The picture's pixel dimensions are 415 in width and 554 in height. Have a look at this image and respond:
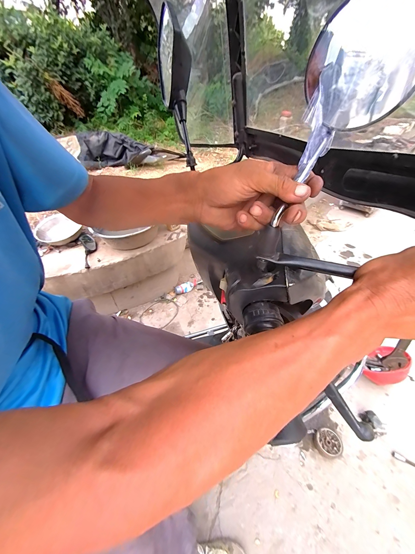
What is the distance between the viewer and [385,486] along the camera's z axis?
32.48 inches

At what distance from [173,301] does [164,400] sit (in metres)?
1.481

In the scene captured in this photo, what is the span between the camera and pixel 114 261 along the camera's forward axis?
1.235 meters

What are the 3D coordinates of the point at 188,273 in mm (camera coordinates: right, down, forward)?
(-164, -32, 1831)

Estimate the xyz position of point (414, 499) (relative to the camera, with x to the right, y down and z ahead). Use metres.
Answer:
(0.777, 0.834, 0.792)

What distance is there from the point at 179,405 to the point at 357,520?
1.145m

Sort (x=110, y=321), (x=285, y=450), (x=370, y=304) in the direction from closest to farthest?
(x=370, y=304)
(x=110, y=321)
(x=285, y=450)

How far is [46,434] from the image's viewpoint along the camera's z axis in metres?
0.121

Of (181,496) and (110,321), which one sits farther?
(110,321)

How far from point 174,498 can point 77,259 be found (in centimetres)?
147.2

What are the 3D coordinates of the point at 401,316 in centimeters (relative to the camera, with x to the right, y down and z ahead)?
(17.4, 3.5, 18.9)

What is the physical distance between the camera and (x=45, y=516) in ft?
0.337

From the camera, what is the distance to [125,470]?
0.119m

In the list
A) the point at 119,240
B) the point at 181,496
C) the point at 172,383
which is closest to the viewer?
the point at 181,496

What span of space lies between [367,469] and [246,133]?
132.0cm

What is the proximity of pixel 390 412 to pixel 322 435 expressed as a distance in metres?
0.384

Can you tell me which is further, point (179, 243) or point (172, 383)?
point (179, 243)

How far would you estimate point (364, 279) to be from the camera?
0.209 meters

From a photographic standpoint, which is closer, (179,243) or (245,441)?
(245,441)

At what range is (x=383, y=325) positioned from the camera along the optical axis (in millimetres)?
192

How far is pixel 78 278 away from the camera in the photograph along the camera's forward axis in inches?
46.70

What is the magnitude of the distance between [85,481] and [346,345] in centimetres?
19.8

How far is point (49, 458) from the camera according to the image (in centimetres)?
11.3
